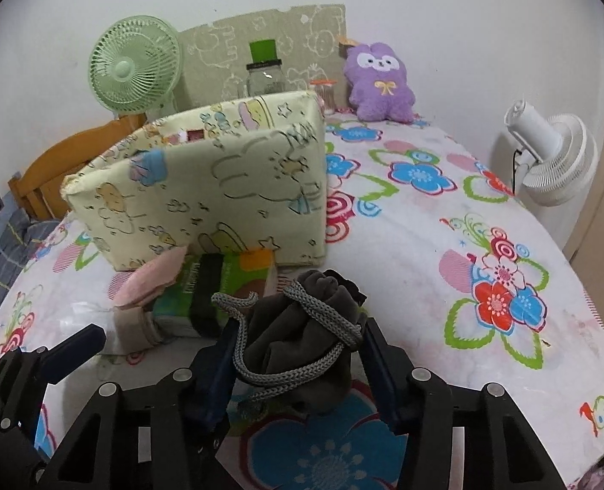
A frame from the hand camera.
1. how far past point x=176, y=245 is point x=335, y=226, depth-wise
Options: 4.5 cm | 7.7 cm
4.5 cm
2. From the camera, how far is point x=215, y=332?
Options: 13.8 cm | 7.5 cm
13.8 cm
3. Would you say point x=236, y=47 is behind point x=435, y=234, depth-wise, from the camera's view?
Options: Yes | No
Yes
4. Say the depth of point x=491, y=108.
Options: 29.2 cm | 52.6 cm
52.6 cm
